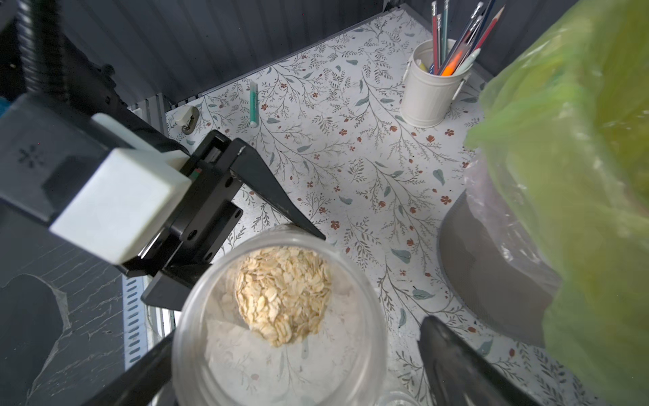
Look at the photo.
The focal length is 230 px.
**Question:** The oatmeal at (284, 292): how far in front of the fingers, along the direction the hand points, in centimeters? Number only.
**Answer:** 2.9

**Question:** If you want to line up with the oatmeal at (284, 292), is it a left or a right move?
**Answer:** left

